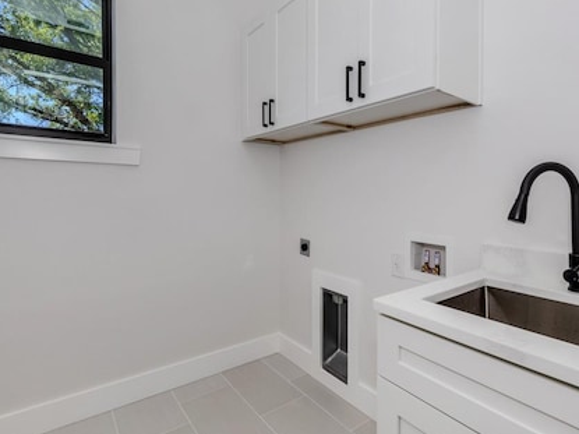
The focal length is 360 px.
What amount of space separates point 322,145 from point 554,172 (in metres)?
1.29

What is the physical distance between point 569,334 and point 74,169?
87.5 inches

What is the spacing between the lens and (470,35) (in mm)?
1231

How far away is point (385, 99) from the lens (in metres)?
1.30

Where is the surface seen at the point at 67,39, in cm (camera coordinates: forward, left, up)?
(198, 109, 90)

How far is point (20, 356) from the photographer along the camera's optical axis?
6.39 feet

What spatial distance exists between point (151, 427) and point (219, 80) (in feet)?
6.34

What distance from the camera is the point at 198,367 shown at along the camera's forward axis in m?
2.37

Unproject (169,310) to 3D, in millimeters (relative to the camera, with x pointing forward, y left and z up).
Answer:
(2288, 670, -538)

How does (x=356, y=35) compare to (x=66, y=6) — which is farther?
(x=66, y=6)

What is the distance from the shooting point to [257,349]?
2.58m

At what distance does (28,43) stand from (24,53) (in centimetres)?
5

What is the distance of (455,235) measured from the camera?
142cm

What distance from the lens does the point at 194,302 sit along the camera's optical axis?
7.76ft

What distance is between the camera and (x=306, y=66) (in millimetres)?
1727

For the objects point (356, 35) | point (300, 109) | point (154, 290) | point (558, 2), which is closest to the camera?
point (558, 2)

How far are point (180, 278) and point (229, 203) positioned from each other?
536 mm

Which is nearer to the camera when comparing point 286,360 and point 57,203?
point 57,203

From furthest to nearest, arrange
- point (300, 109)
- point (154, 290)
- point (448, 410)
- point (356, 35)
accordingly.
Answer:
point (154, 290) → point (300, 109) → point (356, 35) → point (448, 410)

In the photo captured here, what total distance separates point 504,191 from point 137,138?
1.87m

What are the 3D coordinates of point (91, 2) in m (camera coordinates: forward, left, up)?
(2.04, 1.02, 1.14)

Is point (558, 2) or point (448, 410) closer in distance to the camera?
point (448, 410)

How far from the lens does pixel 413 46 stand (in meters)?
1.18
